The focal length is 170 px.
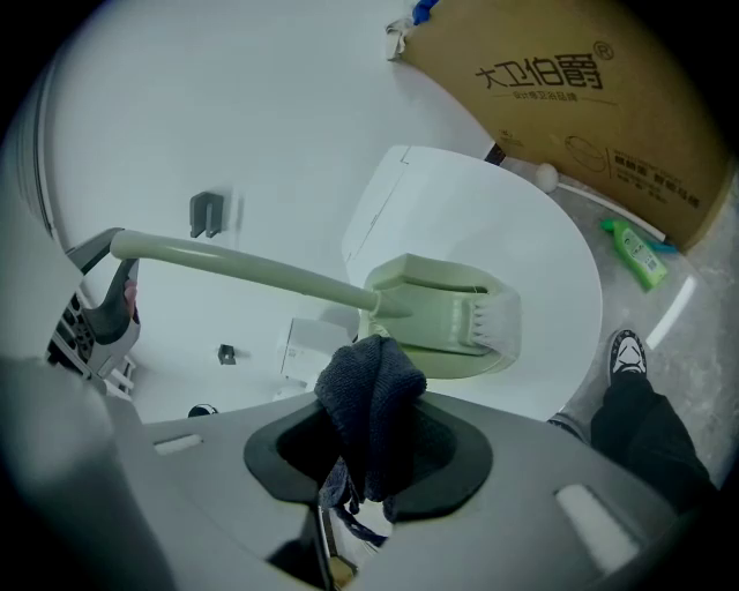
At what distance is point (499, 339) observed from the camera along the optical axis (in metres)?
0.106

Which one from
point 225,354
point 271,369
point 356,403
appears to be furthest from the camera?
point 271,369

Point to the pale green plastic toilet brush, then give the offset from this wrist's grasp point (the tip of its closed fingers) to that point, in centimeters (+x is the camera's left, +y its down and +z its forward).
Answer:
(445, 318), offset (-6.7, -4.0, 2.5)

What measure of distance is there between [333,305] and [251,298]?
0.502m

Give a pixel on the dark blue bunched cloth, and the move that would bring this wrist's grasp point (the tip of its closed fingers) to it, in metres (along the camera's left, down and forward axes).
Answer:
[372,393], offset (-0.008, -0.007, -0.025)

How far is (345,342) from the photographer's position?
0.907 m

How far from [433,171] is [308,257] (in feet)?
2.262

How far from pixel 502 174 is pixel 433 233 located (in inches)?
5.04

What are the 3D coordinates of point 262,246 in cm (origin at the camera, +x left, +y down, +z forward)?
(49.7, -25.5, 71.3)

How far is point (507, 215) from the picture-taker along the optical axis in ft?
0.497

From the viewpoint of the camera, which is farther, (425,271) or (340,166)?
(340,166)

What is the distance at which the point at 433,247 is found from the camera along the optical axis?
25.2cm

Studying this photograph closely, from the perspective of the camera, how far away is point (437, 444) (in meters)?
0.061

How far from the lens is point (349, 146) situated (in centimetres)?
50.2

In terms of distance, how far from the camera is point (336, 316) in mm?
1176

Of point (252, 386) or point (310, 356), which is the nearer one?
point (310, 356)

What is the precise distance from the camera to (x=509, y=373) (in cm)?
13.3

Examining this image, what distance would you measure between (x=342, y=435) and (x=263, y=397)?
235.2cm

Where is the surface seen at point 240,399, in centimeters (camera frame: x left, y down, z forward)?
(152.9, 117.3, 161.3)
